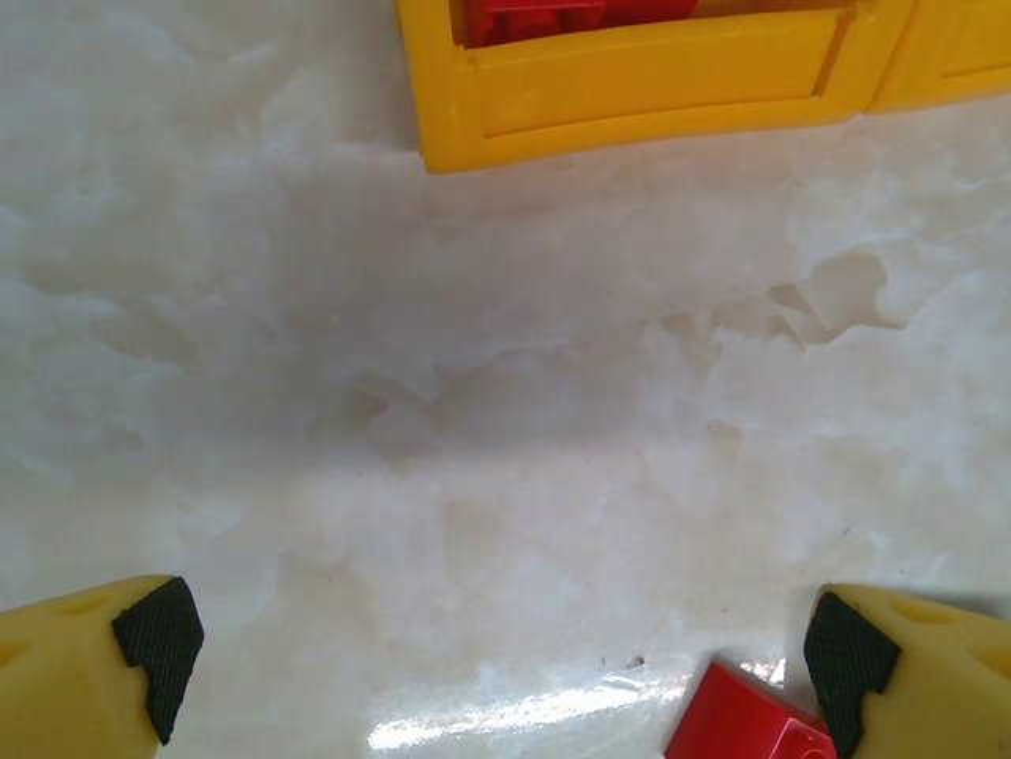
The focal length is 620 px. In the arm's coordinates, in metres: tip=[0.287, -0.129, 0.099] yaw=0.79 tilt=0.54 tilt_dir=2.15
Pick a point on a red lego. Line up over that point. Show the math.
Red lego: pixel (743, 720)
Where the gripper would land: (460, 524)
Error right in the image ≈ 0.080 m
Error up in the image ≈ -0.053 m
Image right, in the arm's axes = (cos(yaw), sin(yaw)) = (cos(0.79), sin(0.79)) = (0.704, 0.710)
Image up, in the arm's axes = (-sin(yaw), cos(yaw)) = (-0.710, 0.704)
Move = error right × image right + error up × image up = 0.080 × (0.704, 0.710) + (-0.053) × (-0.710, 0.704) = (0.094, 0.019) m
Target = tip + move = (0.287, -0.129) + (0.094, 0.019) = (0.381, -0.110) m
Length of the move = √(0.094² + 0.019²) = 0.096 m
Lined up before moving (within 0.02 m)? 0.096 ≥ 0.02, so no
